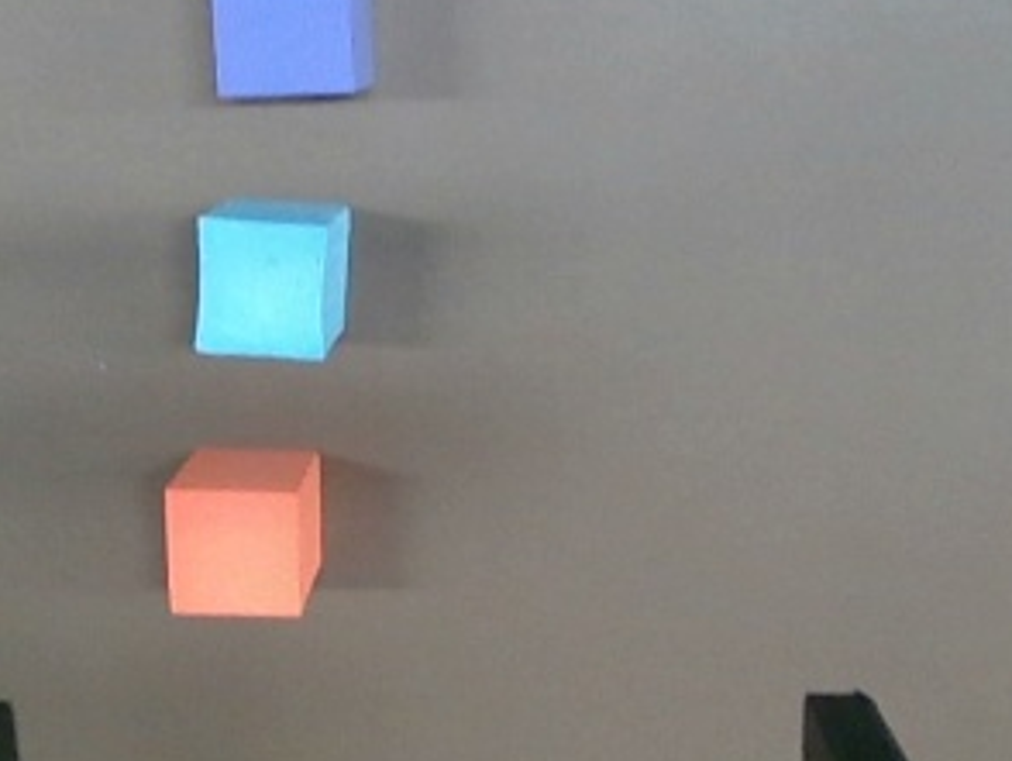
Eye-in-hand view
[request] With y measured upward from the image's bottom edge, is the y of the orange block at [242, 507] less than the y of the blue block at [290, 15]?
[reply] yes
[request] Would the orange block at [242, 507] mostly fit inside a crop of the image's right half?
[reply] no
[request] With the camera turning leftward, would whatever is at the centre of the current view leave the shot earlier or later than the blue block at [290, 15]?
[reply] earlier
